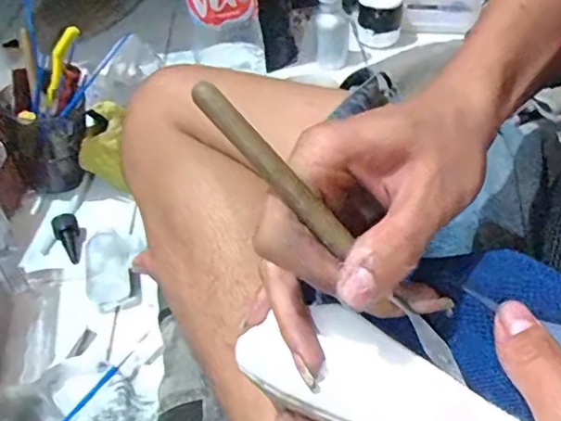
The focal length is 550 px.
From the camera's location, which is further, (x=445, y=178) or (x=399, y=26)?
(x=399, y=26)

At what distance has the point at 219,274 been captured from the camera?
1.187 ft

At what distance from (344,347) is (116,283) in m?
0.35

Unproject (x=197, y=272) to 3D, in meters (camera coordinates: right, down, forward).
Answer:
(-0.056, 0.042, 0.372)

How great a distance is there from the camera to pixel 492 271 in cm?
23.5

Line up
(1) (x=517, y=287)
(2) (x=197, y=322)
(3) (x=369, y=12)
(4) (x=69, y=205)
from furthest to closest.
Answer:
(3) (x=369, y=12) → (4) (x=69, y=205) → (2) (x=197, y=322) → (1) (x=517, y=287)

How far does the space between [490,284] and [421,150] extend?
6.3 centimetres

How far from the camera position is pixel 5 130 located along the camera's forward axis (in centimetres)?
58.1

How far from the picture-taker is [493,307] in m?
0.22

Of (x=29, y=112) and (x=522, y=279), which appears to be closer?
(x=522, y=279)

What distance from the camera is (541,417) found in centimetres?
18.6

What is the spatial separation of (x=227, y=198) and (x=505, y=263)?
204 mm

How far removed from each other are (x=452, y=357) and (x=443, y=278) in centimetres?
3.3

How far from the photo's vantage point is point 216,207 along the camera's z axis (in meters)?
0.39

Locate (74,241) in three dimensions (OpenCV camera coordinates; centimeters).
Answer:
(-21.4, 3.2, 57.4)

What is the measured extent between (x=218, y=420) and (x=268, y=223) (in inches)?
8.70

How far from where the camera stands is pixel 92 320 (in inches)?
19.62

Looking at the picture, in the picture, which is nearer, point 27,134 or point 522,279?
point 522,279

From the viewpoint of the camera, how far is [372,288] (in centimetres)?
20.0

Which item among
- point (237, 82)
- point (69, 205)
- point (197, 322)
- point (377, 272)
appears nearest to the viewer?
point (377, 272)

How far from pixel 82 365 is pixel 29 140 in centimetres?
27.5

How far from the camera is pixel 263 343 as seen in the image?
26.2cm

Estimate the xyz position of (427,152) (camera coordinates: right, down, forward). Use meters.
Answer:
(0.059, -0.023, 0.222)
